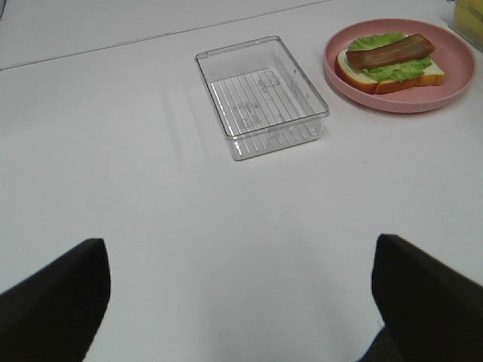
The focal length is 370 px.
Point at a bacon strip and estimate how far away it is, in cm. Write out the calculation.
Position in the image: (415, 47)
Edges: (350, 62), (430, 43)
Apparent size = √((430 − 350)² + (62 − 43)²) = 82 px
Real size ≈ 12.2 cm
Distance from the camera = focal length × real size / apparent size = 370 × 12.2 / 82 = 55.0 cm
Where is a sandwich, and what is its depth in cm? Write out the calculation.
Position in the image: (389, 62)
Edges: (336, 71), (429, 56)
Apparent size = √((429 − 336)² + (71 − 56)²) = 94 px
Real size ≈ 13.3 cm
Distance from the camera = focal length × real size / apparent size = 370 × 13.3 / 94 = 52.4 cm
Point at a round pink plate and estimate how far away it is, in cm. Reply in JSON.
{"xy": [453, 56], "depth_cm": 55.9}
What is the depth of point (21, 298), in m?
0.08
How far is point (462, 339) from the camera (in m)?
0.08
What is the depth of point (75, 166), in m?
0.49
